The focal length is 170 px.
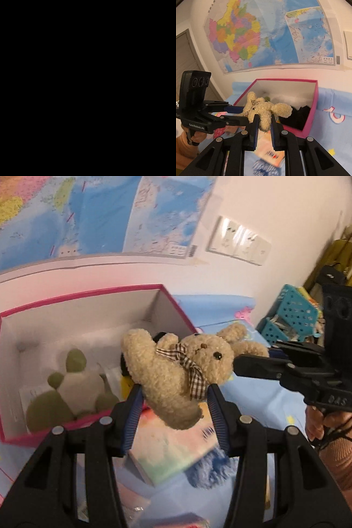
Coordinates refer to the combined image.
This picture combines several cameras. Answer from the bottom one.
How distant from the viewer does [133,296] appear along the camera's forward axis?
26.6 centimetres

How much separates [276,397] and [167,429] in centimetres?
29.2

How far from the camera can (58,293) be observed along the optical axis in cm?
21.5

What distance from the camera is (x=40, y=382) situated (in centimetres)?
19.0

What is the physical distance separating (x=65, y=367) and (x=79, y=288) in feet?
0.435

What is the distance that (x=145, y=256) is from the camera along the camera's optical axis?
0.255 meters

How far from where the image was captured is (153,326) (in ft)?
1.103

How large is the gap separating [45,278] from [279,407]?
0.522m

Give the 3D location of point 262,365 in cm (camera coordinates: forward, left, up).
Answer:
(11.7, -6.6, -1.1)

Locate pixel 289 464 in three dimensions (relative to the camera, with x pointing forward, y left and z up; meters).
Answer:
(0.042, -0.043, -0.043)

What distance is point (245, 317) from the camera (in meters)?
0.564

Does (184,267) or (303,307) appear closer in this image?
(184,267)

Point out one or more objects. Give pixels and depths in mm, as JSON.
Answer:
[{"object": "plush bunny", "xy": [179, 371], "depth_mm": 119}]

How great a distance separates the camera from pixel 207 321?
44.2cm

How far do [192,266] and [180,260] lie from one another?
0.124 ft

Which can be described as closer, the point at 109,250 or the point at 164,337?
the point at 164,337

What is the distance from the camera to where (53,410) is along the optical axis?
0.447 ft

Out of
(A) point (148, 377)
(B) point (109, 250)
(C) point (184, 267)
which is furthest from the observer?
(C) point (184, 267)
